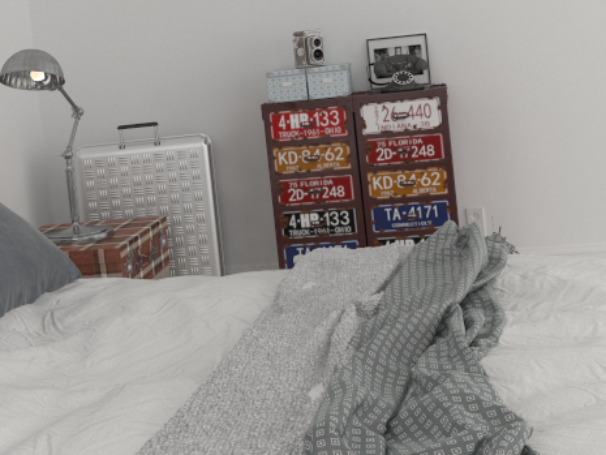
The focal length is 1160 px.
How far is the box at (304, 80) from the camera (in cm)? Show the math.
Edge pixels: (267, 87), (350, 79)
Actual size ≈ 35.1 cm
Size in the image = √((350 - 267)² + (87 - 79)²) = 83 px
Distance = focal length · actual size / size in the image = 1160 · 35.1 / 83 = 490.6 cm
